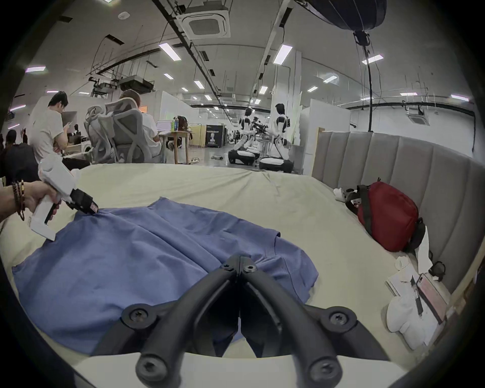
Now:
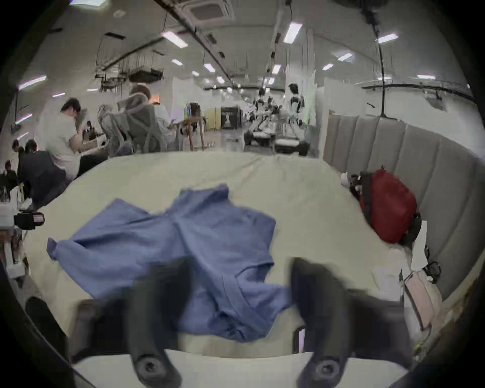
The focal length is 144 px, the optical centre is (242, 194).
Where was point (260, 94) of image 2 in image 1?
[246, 114]
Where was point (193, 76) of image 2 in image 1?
[182, 92]
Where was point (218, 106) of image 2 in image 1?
[204, 124]
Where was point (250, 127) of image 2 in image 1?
[235, 146]
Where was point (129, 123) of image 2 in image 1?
[115, 129]
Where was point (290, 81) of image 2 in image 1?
[276, 101]
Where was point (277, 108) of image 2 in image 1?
[263, 128]
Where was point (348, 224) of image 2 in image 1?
[352, 237]
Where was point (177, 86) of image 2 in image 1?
[165, 100]
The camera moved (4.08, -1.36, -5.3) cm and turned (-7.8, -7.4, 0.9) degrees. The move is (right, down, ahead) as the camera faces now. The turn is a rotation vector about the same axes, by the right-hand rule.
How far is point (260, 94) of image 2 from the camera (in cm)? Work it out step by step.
In image 1: (246, 114)
Lens distortion: too large to triangulate
Depth by eye ≈ 307.7 cm
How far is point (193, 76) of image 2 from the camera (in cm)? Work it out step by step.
In image 1: (182, 92)
Lens distortion: too large to triangulate
Depth by eye ≈ 579.3 cm
